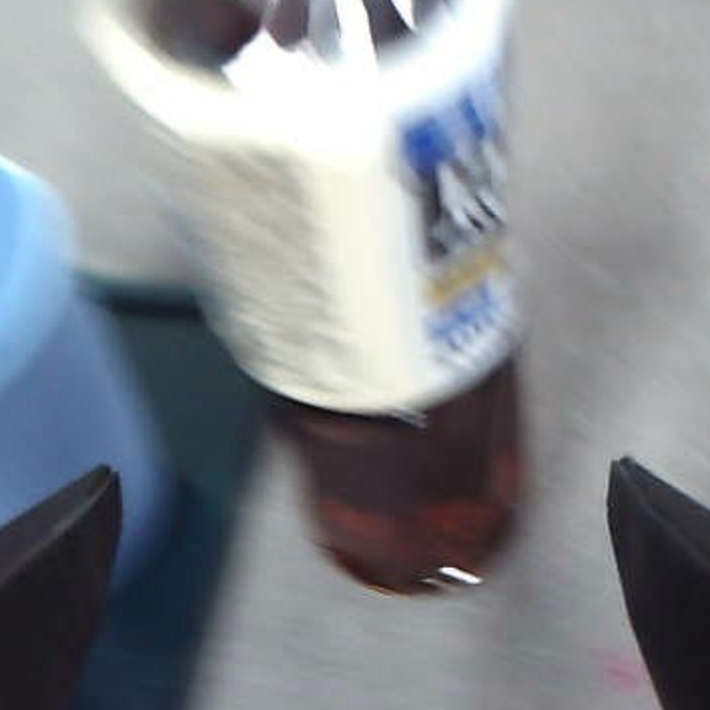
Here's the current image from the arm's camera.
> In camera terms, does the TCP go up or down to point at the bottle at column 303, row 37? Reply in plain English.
Seen from the hand camera, aiming at the bottle at column 303, row 37 calls for a shift up.
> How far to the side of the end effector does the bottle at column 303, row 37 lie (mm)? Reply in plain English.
Taken left-right from the claw, the bottle at column 303, row 37 is located 8 mm left.
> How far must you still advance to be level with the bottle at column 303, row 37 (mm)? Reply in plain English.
The axial distance from the jaws to the bottle at column 303, row 37 is 11 mm.
